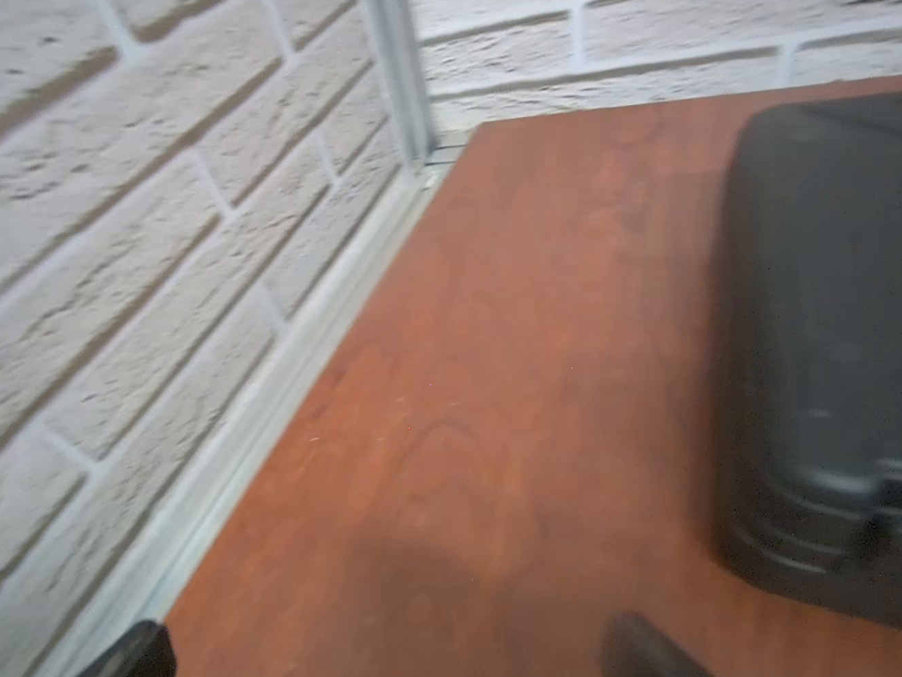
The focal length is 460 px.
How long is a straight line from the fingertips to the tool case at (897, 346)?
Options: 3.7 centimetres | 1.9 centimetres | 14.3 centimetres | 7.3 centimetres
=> 14.3 centimetres
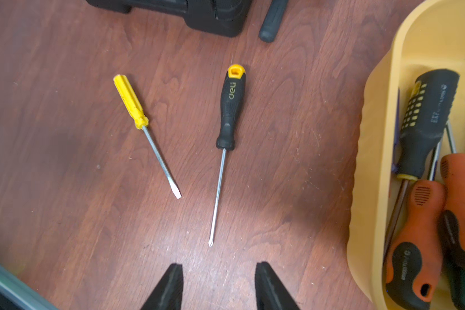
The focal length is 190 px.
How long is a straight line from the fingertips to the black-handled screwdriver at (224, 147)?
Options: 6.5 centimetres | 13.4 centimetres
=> 13.4 centimetres
